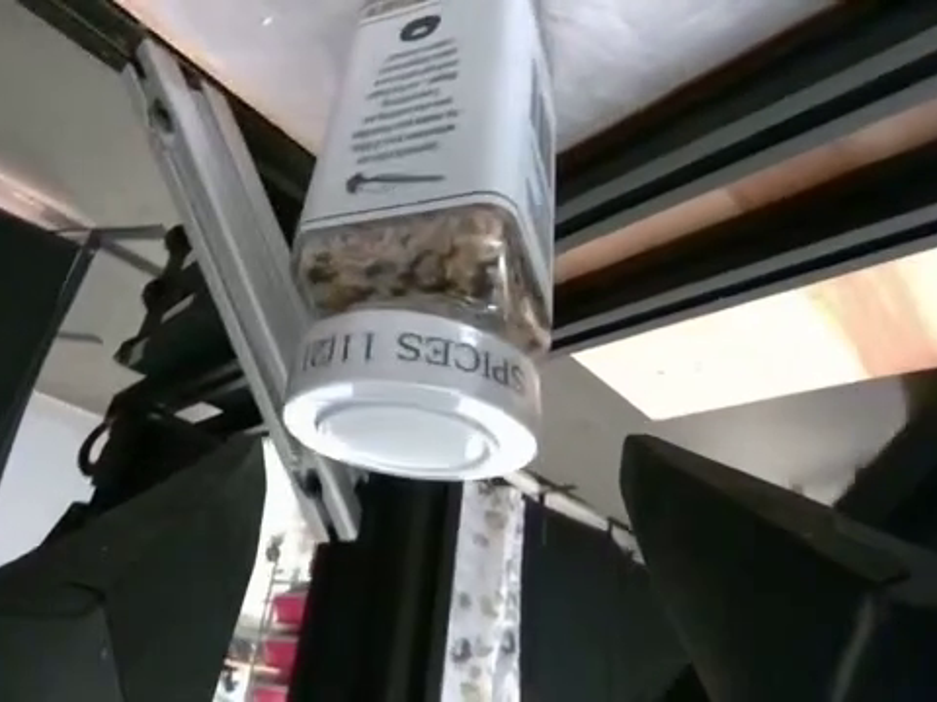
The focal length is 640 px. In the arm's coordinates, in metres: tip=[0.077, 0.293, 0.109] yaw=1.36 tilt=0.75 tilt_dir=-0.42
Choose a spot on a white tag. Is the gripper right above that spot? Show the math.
White tag: at (442, 117)
Spot straight below the gripper: (451, 438)
Error right in the image ~ -0.012 m
Error up in the image ~ 0.018 m
Image right, in the arm's axes = (cos(yaw), sin(yaw)) = (cos(1.36), sin(1.36)) = (0.209, 0.978)
Image up, in the arm's axes = (-sin(yaw), cos(yaw)) = (-0.978, 0.209)
Move = error right * image right + error up * image up = -0.012 * (0.209, 0.978) + 0.018 * (-0.978, 0.209) = (-0.020, -0.008) m
Goal = tip + move = (0.077, 0.293) + (-0.020, -0.008) = (0.057, 0.285) m
Distance to move = sqrt((-0.020)**2 + (-0.008)**2) = 0.022 m
Lined up (within 0.02 m)? 0.022 >= 0.02, so no
